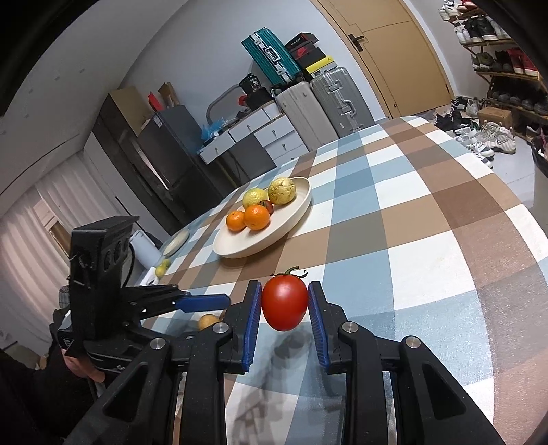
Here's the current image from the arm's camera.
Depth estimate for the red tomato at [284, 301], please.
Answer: 0.11 m
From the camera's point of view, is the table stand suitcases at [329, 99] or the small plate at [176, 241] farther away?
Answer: The table stand suitcases
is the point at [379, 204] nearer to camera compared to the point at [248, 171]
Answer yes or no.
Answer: Yes
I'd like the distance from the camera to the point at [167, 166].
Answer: 2.12 m
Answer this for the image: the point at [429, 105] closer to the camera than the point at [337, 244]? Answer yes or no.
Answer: No
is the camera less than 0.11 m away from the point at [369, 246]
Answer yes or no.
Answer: No
